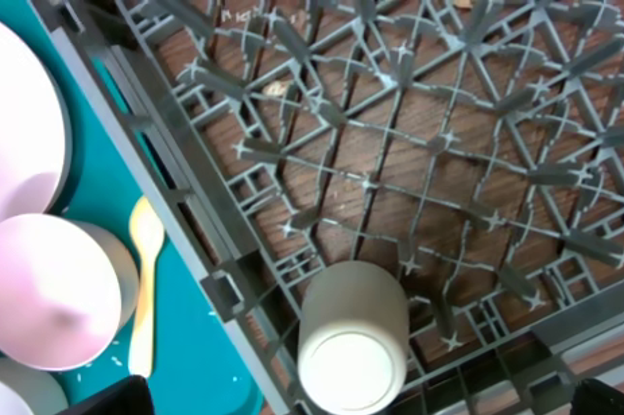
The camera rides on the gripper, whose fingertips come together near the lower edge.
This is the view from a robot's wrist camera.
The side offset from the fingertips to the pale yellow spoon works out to 17.1 cm to the left.
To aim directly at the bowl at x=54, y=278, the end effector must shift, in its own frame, down.
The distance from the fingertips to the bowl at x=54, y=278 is 36.5 cm.
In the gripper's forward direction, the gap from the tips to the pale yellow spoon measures 24.5 cm.
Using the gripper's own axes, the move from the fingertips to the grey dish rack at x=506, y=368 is 9.9 cm to the right, 13.2 cm down and 16.4 cm forward.
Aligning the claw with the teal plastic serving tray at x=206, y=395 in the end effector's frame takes 13.3 cm to the left and 20.6 cm down.
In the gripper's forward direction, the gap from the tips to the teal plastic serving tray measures 21.2 cm.
